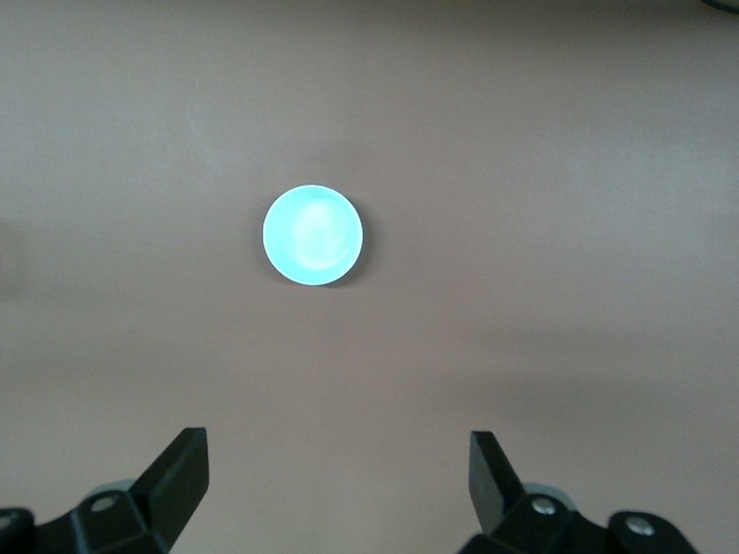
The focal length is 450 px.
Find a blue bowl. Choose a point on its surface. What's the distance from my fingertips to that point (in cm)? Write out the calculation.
Where the fingertips would meet: at (342, 441), depth: about 16.4 cm
Blue bowl: at (312, 224), depth: about 57.4 cm
Forward = object depth - fingertip depth = 57.4 - 16.4 = 41.0 cm
Right of the fingertips: about -6.6 cm
Down from the fingertips: about -12.9 cm
Distance = sqrt(forward^2 + right^2 + down^2) = sqrt(41.0^2 + (-6.6)^2 + (-12.9)^2) = 43.5 cm
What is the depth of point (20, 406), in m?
0.623
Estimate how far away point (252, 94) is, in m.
0.558
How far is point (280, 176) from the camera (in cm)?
57.2
